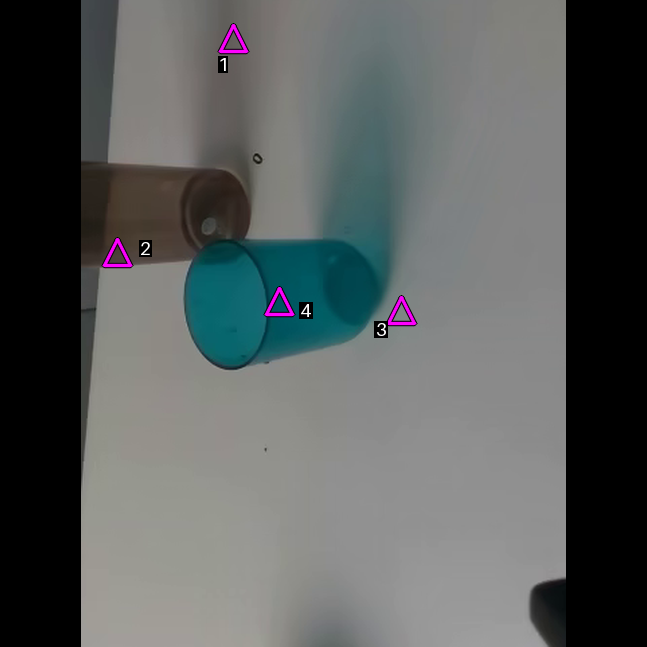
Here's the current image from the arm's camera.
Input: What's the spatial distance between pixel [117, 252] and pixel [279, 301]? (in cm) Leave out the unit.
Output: 11.9
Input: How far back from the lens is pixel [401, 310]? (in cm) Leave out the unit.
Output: 46.1
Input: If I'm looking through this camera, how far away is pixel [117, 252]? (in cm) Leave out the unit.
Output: 46.6
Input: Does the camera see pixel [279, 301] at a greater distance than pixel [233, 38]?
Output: no
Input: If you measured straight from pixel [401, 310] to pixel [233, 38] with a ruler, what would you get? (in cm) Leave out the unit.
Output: 21.8
